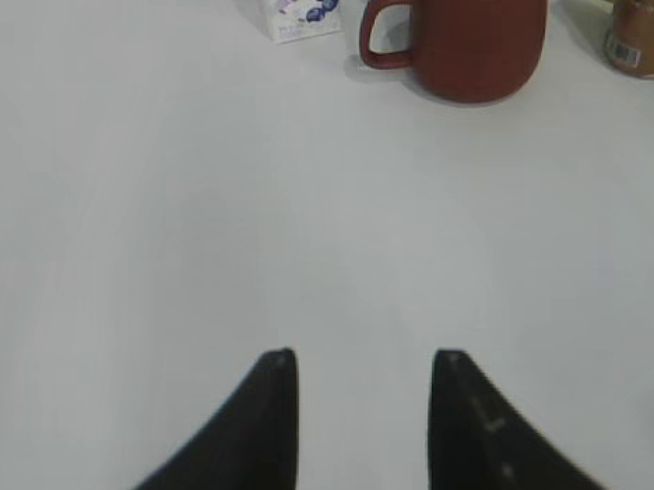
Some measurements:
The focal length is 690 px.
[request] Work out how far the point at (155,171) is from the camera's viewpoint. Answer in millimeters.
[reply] 428 millimeters
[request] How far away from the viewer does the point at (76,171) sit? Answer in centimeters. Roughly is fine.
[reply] 43 centimeters
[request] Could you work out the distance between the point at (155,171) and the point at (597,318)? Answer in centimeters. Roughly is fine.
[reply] 27 centimeters
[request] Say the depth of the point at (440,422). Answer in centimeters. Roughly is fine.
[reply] 10 centimeters
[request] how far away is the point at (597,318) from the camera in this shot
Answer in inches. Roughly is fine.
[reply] 13 inches
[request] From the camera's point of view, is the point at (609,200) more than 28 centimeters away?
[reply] yep
